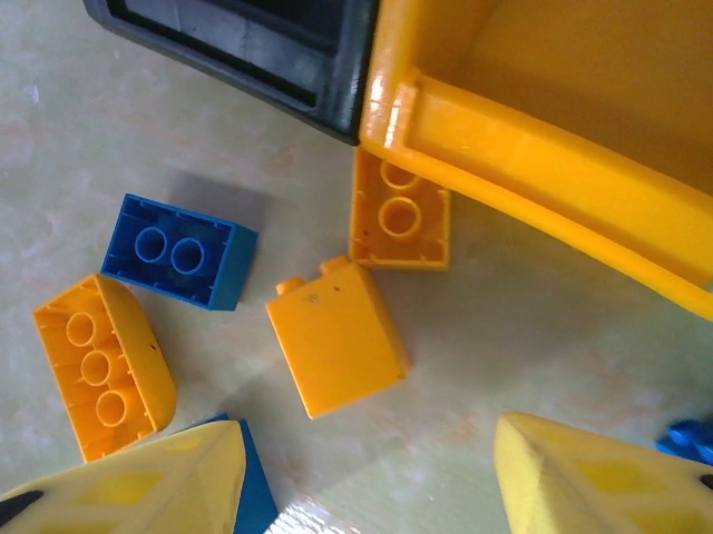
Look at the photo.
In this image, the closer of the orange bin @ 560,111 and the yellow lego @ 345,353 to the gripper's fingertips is the yellow lego.
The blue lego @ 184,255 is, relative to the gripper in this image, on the left.
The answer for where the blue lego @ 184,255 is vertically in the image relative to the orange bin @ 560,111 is down.
